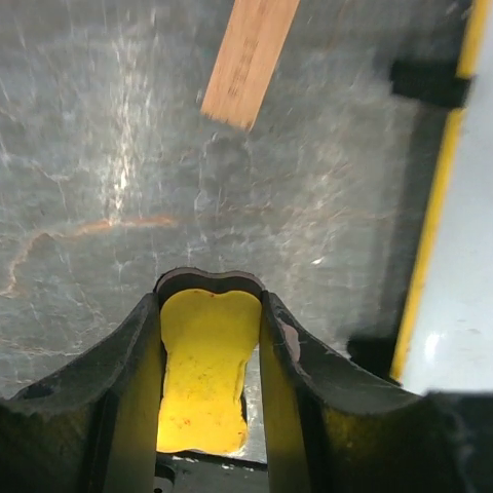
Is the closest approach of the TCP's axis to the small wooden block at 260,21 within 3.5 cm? No.
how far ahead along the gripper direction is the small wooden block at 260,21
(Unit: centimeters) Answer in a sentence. The remaining forward travel before the fingers are even with the small wooden block at 260,21 is 10.4 cm.
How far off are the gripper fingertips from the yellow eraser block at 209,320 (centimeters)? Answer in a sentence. The straight-line distance between the gripper tips and the yellow eraser block at 209,320 is 1.0 cm.
